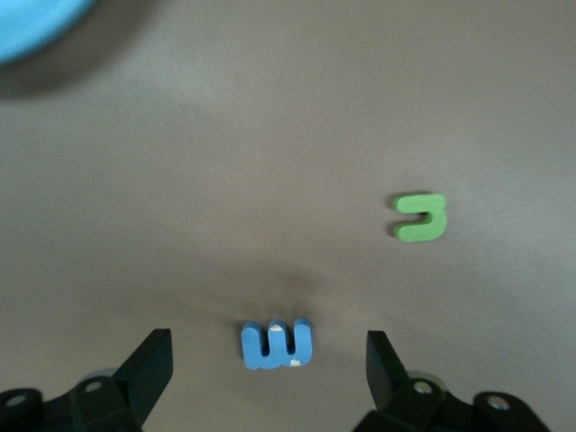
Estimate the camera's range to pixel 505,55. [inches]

6.5

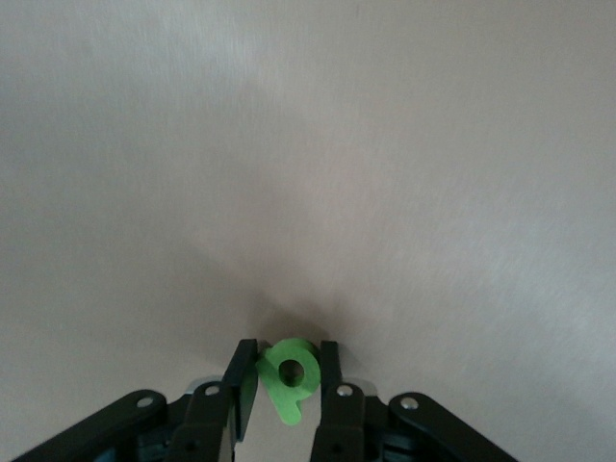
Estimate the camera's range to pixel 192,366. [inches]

6.4

